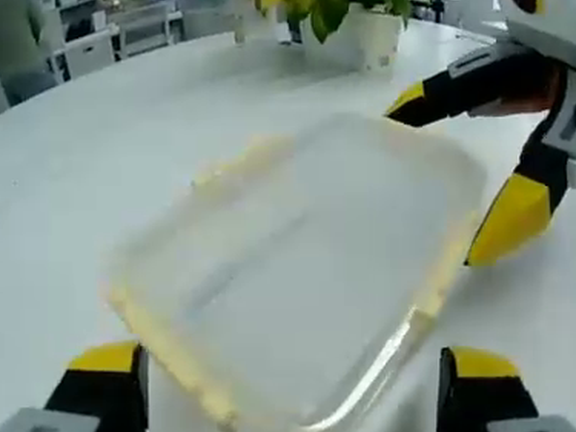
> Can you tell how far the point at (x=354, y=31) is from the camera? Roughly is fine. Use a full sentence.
The distance between the lens and the point at (x=354, y=31) is 18 inches.
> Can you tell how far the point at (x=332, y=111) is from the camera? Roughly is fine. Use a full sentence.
The distance between the lens and the point at (x=332, y=111) is 15 inches.
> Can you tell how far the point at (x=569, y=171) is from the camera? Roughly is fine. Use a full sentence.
The distance between the lens and the point at (x=569, y=171) is 4 inches.
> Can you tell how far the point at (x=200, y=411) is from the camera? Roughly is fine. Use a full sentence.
The distance between the lens and the point at (x=200, y=411) is 5 inches.
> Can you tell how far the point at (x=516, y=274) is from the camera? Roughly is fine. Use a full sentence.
The distance between the lens and the point at (x=516, y=274) is 7 inches.
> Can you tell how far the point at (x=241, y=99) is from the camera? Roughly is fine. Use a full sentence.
The distance between the lens and the point at (x=241, y=99) is 17 inches.
